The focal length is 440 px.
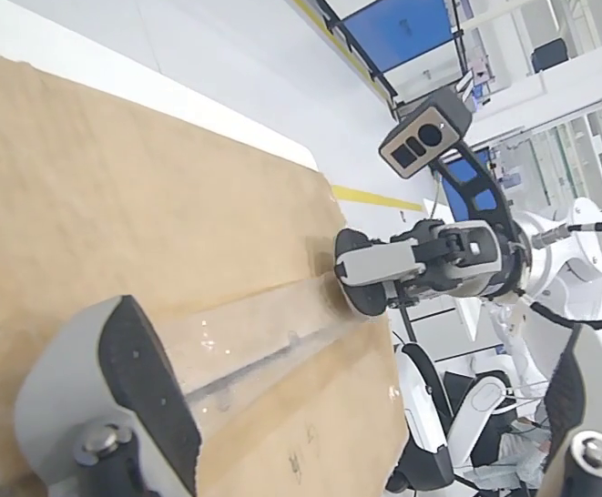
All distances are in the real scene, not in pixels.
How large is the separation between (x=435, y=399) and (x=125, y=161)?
2.206 m

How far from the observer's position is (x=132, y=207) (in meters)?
0.172

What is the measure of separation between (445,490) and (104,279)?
3070 mm

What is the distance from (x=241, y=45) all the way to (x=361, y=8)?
1.832m

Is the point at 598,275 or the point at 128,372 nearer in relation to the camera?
the point at 128,372

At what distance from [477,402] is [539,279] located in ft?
5.914

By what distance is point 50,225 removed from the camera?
0.457 feet

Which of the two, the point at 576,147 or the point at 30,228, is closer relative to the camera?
the point at 30,228

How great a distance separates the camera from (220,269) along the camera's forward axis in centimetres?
20.6

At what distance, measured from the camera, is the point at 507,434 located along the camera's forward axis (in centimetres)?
207.6

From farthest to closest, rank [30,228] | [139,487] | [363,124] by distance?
1. [363,124]
2. [30,228]
3. [139,487]

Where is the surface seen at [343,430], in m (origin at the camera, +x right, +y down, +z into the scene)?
(0.026, 0.112, 0.256)

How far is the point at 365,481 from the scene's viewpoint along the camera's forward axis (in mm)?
260

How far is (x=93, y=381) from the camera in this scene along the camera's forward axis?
87mm

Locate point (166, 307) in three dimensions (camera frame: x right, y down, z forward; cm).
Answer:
(-5.0, 2.2, 16.8)

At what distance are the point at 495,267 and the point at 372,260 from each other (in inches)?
3.54

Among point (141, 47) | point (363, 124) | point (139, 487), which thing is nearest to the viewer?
point (139, 487)

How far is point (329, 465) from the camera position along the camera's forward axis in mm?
227

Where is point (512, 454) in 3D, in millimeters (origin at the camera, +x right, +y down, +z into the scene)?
(1095, 1066, 2030)

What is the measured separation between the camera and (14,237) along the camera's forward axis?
0.128 meters

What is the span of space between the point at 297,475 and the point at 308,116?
276.7 centimetres

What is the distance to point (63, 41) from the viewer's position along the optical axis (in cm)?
39.4

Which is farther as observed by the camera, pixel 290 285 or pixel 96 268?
pixel 290 285
